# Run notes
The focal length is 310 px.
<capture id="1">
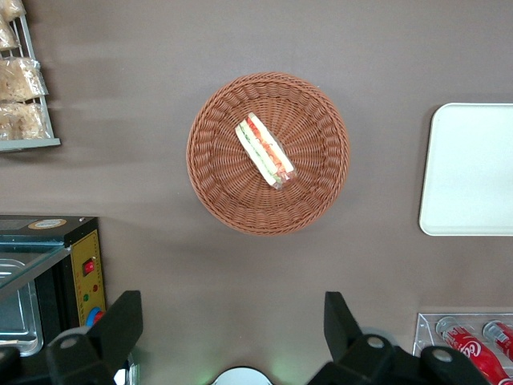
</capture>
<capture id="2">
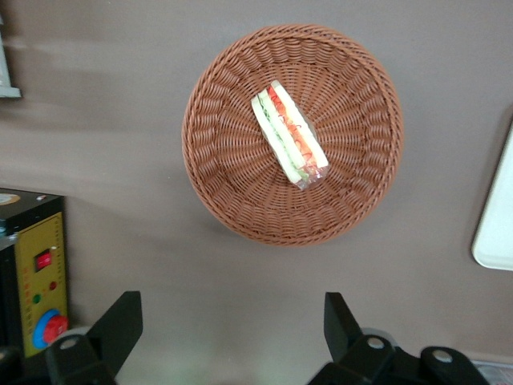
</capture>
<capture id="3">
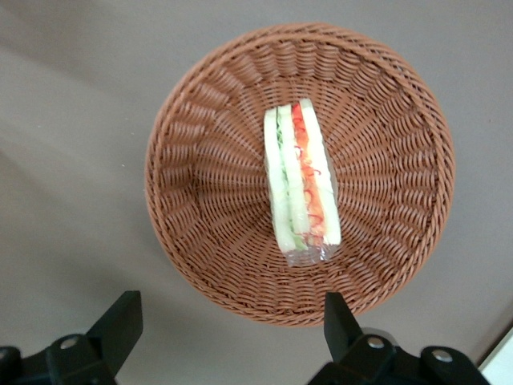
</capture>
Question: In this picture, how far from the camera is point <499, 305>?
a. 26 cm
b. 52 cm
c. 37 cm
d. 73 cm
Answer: c

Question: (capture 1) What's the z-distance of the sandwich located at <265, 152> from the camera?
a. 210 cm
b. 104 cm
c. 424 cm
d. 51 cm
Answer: d

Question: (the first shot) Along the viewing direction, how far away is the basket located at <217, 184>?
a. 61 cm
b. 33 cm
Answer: a

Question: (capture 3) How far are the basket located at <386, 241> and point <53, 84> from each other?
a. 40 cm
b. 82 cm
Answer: a

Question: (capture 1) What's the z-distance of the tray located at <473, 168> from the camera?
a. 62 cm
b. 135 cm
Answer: a

